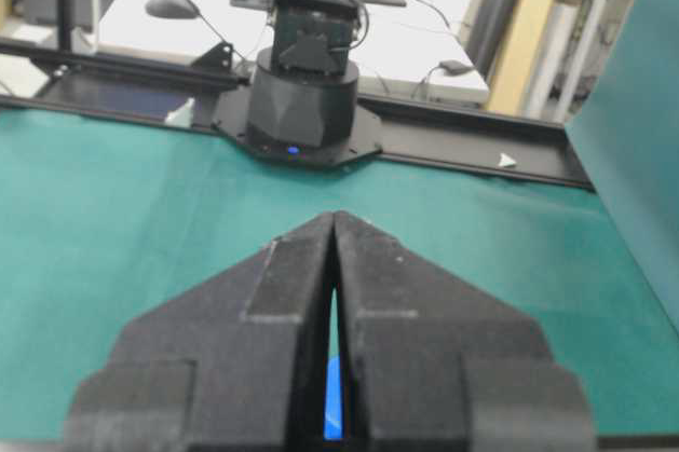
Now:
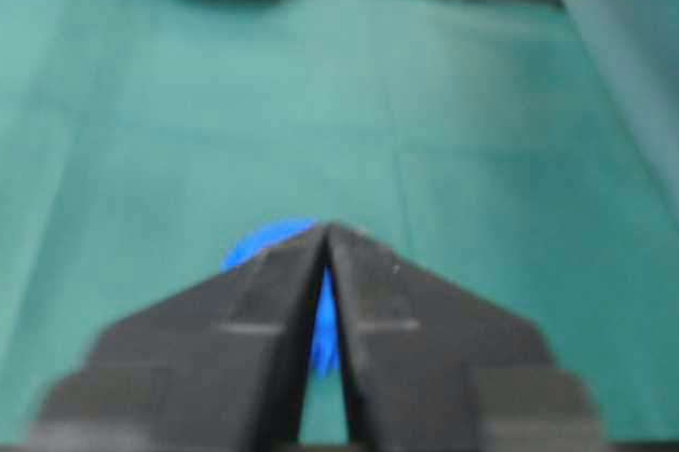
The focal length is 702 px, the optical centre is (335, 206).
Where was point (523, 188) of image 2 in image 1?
[560, 339]
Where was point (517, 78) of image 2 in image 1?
[552, 247]
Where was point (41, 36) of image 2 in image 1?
[147, 193]
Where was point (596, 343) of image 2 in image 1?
out of view
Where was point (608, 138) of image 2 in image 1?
[637, 302]
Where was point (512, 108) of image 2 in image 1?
[548, 272]
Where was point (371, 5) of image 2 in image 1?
[423, 182]
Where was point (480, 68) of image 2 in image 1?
[519, 237]
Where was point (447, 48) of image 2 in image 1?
[489, 219]
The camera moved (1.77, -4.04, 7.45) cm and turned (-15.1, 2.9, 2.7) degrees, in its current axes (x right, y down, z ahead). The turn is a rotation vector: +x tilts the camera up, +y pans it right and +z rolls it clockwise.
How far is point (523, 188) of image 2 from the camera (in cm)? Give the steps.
In image 1: (560, 339)
Lens distortion: small
Corrected for the turn = (560, 339) rotated by (15.1, -2.9, -2.7) degrees = (520, 142)
Disparity in y = 142 - 188 = -46 px
Pixels from centre = 142 - 206 = -64 px
Depth = (focal length * move down - pixels from centre * move ahead) / disparity = (702 * (-4.04) - (-64) * 7.45) / (-46) = (-2836.08 - (-476.8)) / (-46) = -2359.28 / (-46) = 51.3 cm
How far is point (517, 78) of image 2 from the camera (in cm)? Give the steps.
In image 1: (552, 247)
Lens distortion: small
Corrected for the turn = (552, 247) rotated by (15.1, -2.9, -2.7) degrees = (515, 51)
Disparity in y = 51 - 78 = -27 px
Pixels from centre = 51 - 206 = -155 px
Depth = (focal length * move down - pixels from centre * move ahead) / disparity = (702 * (-4.04) - (-155) * 7.45) / (-27) = (-2836.08 - (-1154.75)) / (-27) = -1681.33 / (-27) = 62.3 cm
